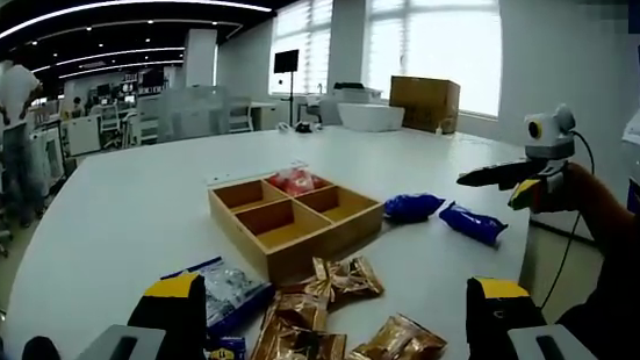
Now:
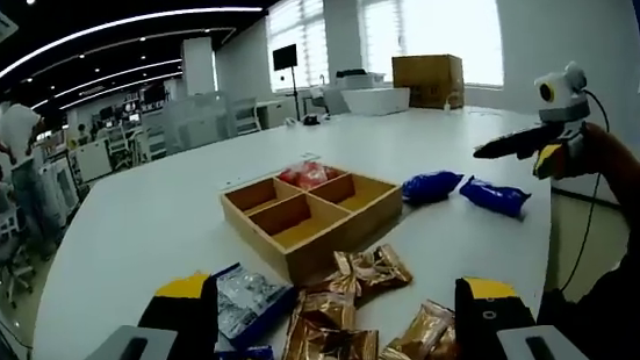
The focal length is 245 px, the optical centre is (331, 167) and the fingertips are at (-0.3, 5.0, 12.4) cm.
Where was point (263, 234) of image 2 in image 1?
[247, 232]
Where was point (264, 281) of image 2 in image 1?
[243, 277]
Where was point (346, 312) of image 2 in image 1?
[319, 315]
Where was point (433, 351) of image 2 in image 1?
[397, 359]
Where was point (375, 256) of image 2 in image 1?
[351, 266]
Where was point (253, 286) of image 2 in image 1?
[232, 280]
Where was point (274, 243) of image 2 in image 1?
[257, 242]
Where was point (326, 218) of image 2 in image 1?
[309, 225]
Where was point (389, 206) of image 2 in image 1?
[370, 221]
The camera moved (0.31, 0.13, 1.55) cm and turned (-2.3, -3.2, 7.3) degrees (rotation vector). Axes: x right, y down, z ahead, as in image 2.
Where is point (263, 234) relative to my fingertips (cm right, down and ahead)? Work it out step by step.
In image 1: (247, 232)
Lens distortion: small
Corrected for the turn = (247, 232) rotated by (2.3, 3.2, -7.3) degrees = (271, 230)
Parallax in x = 271 − 263 = 8 px, too small to triangulate
Depth by eye ≈ 26.3 cm
Right of the camera ≈ -7.8 cm
Down from the camera ≈ 7.5 cm
Offset = (right, down, depth) − fingertips = (-7.8, 7.5, 26.3) − (-0.3, 5.0, 12.4) = (-7.5, 2.5, 13.9) cm
Would the fingertips close on that exact spot? no
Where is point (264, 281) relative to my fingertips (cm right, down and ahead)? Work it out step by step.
In image 1: (243, 277)
Lens distortion: too large to triangulate
Depth by eye ≈ 21.9 cm
Right of the camera ≈ -6.8 cm
Down from the camera ≈ 11.4 cm
Offset = (right, down, depth) − fingertips = (-6.8, 11.4, 21.9) − (-0.3, 5.0, 12.4) = (-6.5, 6.4, 9.5) cm
Would the fingertips close on that exact spot? no
